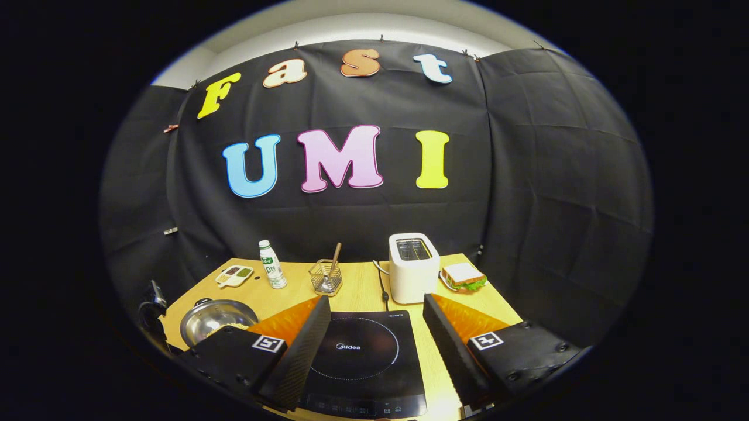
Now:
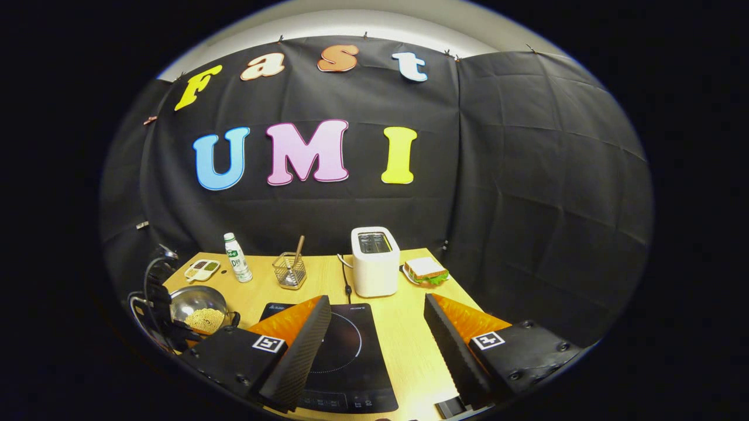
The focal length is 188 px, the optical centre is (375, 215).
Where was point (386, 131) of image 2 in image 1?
[418, 135]
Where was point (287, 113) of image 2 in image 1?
[316, 120]
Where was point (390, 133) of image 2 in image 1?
[422, 137]
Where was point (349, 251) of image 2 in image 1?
[386, 258]
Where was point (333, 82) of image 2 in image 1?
[360, 87]
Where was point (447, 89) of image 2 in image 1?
[473, 90]
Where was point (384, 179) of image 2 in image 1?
[419, 184]
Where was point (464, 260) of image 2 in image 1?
[500, 265]
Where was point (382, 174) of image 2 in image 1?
[417, 179]
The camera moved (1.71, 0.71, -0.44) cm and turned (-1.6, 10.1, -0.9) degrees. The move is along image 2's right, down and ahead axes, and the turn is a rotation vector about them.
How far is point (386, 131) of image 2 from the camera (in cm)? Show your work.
Match in image 1: (418, 135)
Lens distortion: too large to triangulate
Depth by eye ≈ 82.5 cm
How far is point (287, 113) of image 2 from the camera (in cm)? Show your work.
Match in image 1: (316, 120)
Lens distortion: too large to triangulate
Depth by eye ≈ 67.7 cm
